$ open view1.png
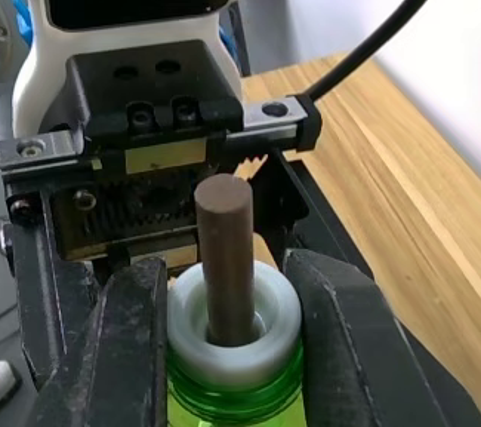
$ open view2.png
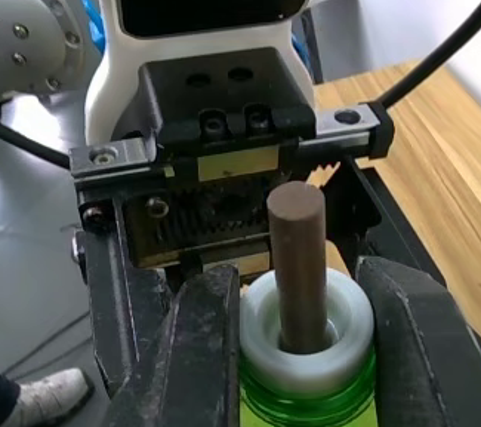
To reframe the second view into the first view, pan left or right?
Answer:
Right
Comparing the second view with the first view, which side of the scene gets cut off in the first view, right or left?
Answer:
Left
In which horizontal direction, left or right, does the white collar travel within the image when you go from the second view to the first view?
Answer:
Left
